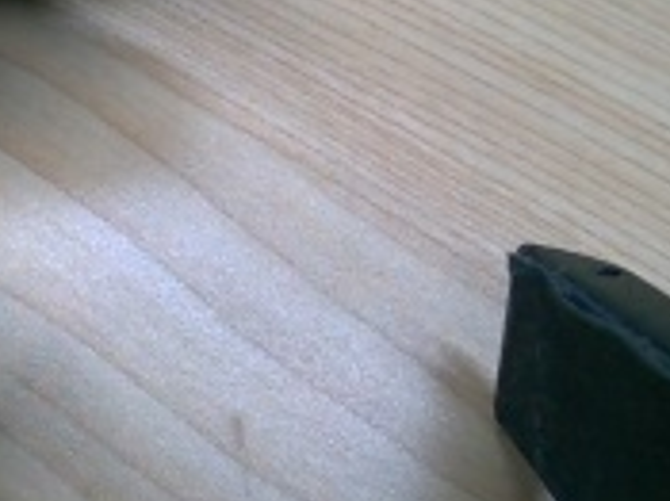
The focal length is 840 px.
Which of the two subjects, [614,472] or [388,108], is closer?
[614,472]

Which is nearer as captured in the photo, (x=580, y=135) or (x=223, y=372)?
(x=223, y=372)

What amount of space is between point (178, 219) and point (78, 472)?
38 millimetres

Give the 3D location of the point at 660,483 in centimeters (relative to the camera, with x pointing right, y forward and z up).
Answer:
(2.5, 7.3, -1.9)

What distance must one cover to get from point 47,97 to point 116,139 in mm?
14

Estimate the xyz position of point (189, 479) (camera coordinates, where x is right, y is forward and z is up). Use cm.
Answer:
(-1.8, 10.0, -2.8)

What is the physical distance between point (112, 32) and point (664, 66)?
90 mm

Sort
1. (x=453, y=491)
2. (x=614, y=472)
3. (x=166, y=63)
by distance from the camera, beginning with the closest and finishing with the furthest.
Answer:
(x=614, y=472) → (x=453, y=491) → (x=166, y=63)

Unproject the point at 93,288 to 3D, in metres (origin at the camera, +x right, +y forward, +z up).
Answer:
(-0.033, 0.109, -0.005)

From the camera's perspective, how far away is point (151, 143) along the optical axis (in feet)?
0.40

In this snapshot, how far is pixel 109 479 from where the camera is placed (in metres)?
0.10

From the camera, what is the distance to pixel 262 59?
135 mm

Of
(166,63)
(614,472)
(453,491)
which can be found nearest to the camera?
(614,472)

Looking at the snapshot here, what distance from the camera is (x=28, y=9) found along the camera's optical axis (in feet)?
0.43

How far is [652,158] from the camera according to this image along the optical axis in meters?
0.14

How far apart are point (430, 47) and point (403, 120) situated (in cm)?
1.6

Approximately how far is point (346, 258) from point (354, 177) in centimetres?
1.4

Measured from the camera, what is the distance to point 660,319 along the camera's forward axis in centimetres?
7.8

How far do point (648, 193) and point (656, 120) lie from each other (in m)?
0.01

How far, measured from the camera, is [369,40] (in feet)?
0.46

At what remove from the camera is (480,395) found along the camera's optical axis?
0.11m

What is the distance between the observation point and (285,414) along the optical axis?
10.6cm
